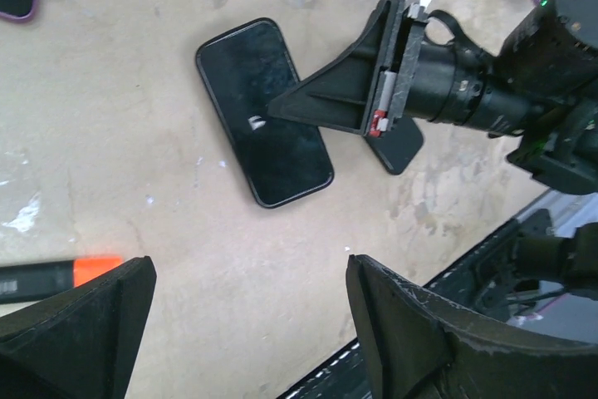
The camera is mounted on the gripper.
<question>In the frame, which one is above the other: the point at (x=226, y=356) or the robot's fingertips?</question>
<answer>The robot's fingertips appear above the point at (x=226, y=356) in the frame.</answer>
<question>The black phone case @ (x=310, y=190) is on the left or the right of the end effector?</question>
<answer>That's right.</answer>
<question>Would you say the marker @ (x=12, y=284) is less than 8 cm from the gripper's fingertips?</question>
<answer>no</answer>
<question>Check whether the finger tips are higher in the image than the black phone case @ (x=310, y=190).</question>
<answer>No.</answer>
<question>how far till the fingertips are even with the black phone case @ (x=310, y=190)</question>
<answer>Approximately 164 mm.</answer>
